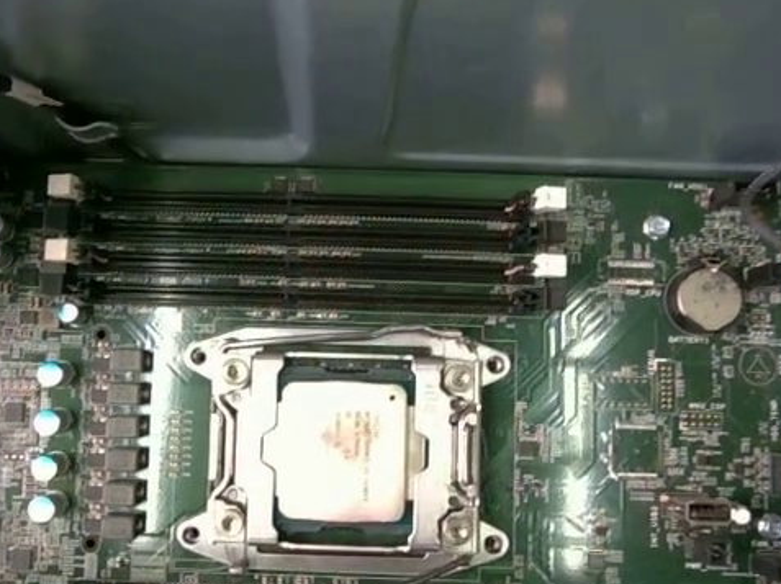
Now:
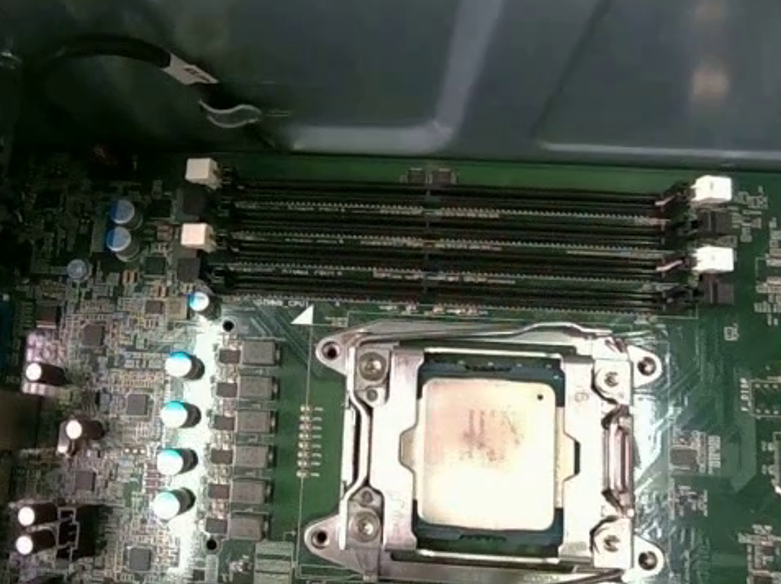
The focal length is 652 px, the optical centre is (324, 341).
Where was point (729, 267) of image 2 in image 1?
[562, 273]
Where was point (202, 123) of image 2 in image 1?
[65, 137]
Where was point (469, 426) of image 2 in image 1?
[326, 426]
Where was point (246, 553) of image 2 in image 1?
[122, 550]
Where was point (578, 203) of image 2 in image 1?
[432, 210]
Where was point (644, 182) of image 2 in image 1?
[499, 187]
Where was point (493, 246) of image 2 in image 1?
[354, 252]
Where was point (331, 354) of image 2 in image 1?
[199, 359]
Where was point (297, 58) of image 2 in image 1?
[138, 81]
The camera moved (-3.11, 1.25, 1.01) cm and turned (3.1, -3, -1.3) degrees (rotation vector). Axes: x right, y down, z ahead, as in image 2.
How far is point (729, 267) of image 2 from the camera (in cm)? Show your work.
Same point in image 1: (562, 273)
Lens distortion: small
Corrected for the turn = (562, 273) rotated by (-3.1, 3, 1.3) degrees = (602, 313)
Shift in x = 602 - 729 = -127 px
Pixels from centre = 602 - 324 = 278 px
Depth = (focal length * move right - pixels from centre * move ahead) / shift = (652 * (-3.11) - 278 * 1.01) / (-127) = (-2027.72 - 280.78) / (-127) = -2308.5 / (-127) = 18.2 cm
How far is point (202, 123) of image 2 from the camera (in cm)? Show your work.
Same point in image 1: (65, 137)
Lens distortion: small
Corrected for the turn = (65, 137) rotated by (-3.1, 3, 1.3) degrees = (111, 173)
Shift in x = 111 - 202 = -91 px
Pixels from centre = 111 - 324 = -213 px
Depth = (focal length * move right - pixels from centre * move ahead) / shift = (652 * (-3.11) - (-213) * 1.01) / (-91) = (-2027.72 - (-215.13)) / (-91) = -1812.59 / (-91) = 19.9 cm
